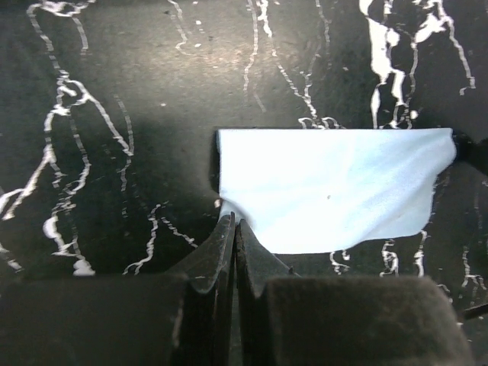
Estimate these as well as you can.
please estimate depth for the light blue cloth Close to 159 millimeters.
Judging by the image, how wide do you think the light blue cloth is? It's about 68 millimeters across.
